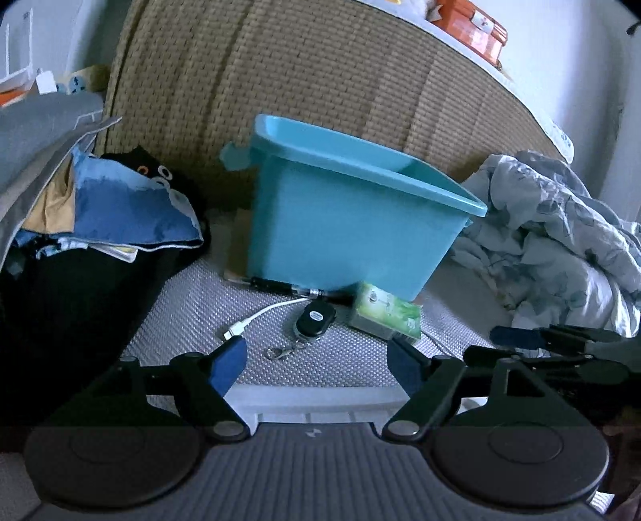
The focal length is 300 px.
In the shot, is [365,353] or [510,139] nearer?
[365,353]

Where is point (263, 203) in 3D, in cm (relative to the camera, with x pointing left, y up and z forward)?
(4.7, 5.8, 26.1)

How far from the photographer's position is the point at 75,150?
22.5 centimetres

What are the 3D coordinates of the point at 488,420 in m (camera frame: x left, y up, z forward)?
(-0.040, -0.036, 0.055)

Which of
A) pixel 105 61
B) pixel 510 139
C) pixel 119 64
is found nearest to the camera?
pixel 119 64

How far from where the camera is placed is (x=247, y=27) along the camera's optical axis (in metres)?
0.335

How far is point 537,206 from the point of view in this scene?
33.2 cm

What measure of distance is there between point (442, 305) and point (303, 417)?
279 millimetres

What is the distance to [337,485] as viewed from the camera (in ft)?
0.145

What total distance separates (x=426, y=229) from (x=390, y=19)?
1.297 feet

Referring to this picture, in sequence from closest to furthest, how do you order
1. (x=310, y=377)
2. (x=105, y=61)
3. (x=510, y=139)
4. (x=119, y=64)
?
(x=310, y=377) < (x=119, y=64) < (x=105, y=61) < (x=510, y=139)

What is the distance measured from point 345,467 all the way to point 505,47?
99.7 centimetres

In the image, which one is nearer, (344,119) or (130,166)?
(130,166)

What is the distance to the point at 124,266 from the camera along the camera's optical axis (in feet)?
0.759

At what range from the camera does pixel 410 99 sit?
458 millimetres

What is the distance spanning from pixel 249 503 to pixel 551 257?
458mm

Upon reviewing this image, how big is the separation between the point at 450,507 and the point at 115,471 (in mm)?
63

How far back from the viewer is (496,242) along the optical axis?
0.418 m

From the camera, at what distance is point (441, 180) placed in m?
0.364

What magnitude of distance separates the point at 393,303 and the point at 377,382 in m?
0.090

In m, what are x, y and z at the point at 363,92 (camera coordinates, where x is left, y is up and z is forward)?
(-0.078, 0.293, 0.434)

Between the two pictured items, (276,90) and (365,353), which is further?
(276,90)

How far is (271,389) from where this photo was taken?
0.627 feet
